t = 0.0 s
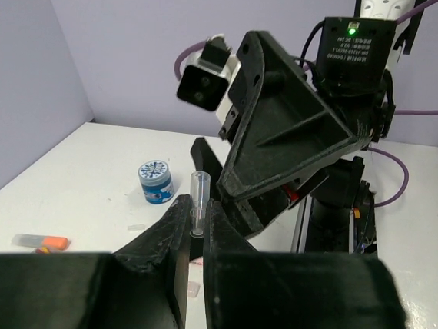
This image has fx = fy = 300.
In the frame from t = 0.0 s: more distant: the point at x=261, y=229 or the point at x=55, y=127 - the point at x=55, y=127
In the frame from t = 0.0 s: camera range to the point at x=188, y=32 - 72.6 centimetres
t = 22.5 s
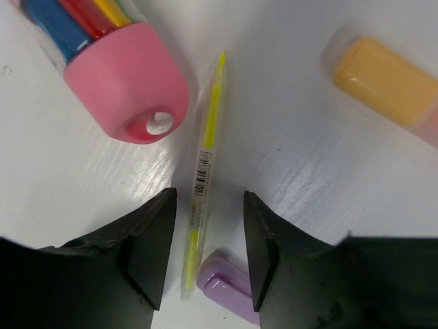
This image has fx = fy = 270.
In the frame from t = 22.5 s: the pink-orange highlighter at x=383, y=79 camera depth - 11.5 centimetres
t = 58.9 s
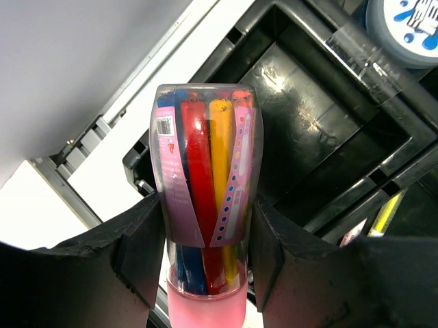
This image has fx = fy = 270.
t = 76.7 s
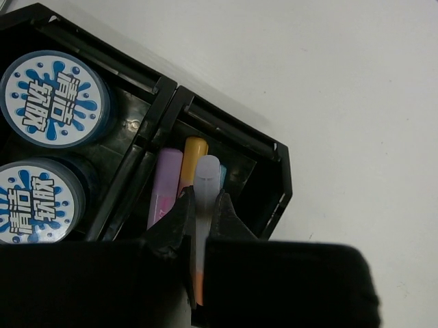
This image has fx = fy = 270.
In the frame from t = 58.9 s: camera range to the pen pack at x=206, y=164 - 10.7 centimetres
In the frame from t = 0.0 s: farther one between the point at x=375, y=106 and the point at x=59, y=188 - the point at x=59, y=188
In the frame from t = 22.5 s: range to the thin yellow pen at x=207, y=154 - 14.0 centimetres
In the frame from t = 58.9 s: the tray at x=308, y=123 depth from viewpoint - 21.9 centimetres
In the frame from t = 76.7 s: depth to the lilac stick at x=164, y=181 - 25.3 centimetres
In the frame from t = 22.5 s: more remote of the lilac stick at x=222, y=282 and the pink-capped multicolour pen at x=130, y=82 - the lilac stick
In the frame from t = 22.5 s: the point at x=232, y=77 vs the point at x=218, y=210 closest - the point at x=232, y=77
